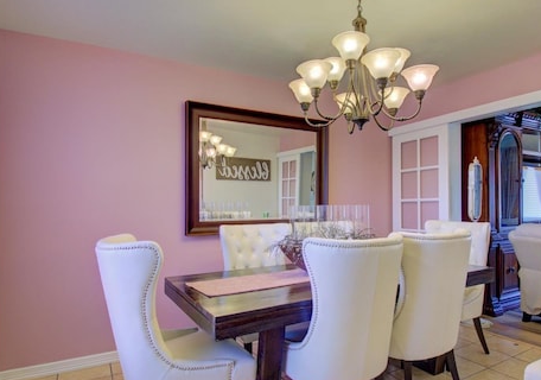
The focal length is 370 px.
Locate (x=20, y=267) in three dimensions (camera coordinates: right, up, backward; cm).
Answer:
(-170, -55, -271)

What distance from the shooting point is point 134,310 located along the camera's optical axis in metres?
1.52

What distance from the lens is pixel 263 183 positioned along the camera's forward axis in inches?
139

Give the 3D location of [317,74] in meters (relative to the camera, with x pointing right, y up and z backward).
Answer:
(0.27, 0.64, -2.10)

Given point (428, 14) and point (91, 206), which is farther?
point (91, 206)

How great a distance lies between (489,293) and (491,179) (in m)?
1.21

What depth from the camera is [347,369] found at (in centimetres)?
158

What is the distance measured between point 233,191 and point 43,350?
183cm

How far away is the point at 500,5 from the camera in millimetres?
2233

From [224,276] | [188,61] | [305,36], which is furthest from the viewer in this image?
[188,61]

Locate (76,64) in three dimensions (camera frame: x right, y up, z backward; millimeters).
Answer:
(-1391, 896, -2950)

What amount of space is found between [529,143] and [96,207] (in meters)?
4.76

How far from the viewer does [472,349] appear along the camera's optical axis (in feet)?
9.07

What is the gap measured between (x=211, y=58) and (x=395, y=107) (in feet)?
5.33

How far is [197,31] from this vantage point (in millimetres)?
2741

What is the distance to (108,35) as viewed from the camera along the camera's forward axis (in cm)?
284

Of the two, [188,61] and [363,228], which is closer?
[363,228]

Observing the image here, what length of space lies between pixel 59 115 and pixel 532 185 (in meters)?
5.06

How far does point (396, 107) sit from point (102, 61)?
2.21m

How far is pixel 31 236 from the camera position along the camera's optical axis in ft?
9.04

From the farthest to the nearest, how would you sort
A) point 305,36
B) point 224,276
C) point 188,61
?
point 188,61, point 305,36, point 224,276

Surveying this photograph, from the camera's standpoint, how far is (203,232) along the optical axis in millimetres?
3240
